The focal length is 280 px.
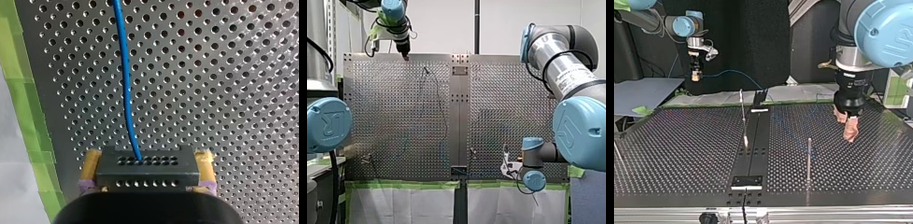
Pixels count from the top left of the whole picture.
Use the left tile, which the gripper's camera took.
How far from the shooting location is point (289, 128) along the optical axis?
1.322 ft

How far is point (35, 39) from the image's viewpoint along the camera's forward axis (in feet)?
1.161

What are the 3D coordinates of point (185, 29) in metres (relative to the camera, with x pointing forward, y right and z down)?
(0.339, 0.043, -0.098)

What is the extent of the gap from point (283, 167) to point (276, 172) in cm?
1.4

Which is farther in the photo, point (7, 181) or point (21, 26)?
point (7, 181)

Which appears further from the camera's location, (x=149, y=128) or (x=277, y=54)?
(x=149, y=128)

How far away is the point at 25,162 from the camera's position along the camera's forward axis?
464 millimetres

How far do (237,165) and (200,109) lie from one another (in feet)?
0.395

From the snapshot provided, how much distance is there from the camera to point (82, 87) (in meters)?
0.384

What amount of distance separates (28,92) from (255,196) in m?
0.396

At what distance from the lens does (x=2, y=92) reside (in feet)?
1.302

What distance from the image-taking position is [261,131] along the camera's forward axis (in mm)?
412

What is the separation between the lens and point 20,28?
347mm

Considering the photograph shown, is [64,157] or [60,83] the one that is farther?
[64,157]

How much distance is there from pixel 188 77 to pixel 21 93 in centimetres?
23.4

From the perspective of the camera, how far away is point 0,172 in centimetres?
48.3

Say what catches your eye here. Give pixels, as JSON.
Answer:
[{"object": "dark perforated connector", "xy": [149, 170]}, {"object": "cable", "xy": [126, 84]}]

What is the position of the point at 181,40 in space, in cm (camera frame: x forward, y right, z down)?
(34.6, 3.9, -8.7)
